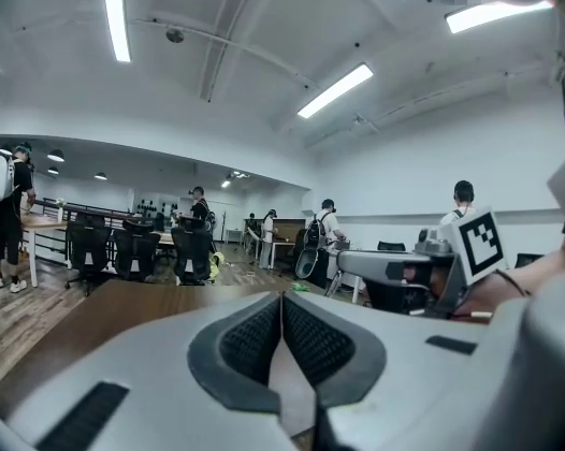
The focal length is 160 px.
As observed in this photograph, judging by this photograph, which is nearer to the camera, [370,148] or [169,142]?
[169,142]

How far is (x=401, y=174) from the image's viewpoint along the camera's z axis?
2.248 m

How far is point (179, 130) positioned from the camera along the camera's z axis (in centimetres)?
231.6

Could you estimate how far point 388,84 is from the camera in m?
1.638

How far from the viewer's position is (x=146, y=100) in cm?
189.4

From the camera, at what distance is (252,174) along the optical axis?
10.472ft

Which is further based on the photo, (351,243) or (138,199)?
(138,199)

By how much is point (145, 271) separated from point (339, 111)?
390.8 centimetres

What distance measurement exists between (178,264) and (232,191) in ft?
12.571

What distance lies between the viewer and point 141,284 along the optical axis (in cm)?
65.3

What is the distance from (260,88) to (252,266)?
4070 mm

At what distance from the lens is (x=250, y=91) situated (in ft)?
7.689

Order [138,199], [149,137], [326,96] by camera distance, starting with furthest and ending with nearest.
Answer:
[138,199]
[149,137]
[326,96]

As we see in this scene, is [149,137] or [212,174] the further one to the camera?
[212,174]

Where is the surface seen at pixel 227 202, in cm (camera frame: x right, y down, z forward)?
(-185.6, -75.9, 520.8)

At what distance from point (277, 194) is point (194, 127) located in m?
3.276

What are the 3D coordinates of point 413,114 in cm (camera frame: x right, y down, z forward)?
(220.0, -178.6, 190.0)

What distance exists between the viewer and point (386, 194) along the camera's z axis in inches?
97.75

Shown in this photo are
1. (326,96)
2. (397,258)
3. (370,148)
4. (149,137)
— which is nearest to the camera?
(397,258)

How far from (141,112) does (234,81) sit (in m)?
1.797

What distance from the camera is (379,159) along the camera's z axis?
2.537 metres

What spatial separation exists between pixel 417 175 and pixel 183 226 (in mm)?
3359

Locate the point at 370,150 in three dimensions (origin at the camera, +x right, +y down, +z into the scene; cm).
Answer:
(168.5, -139.5, 268.4)
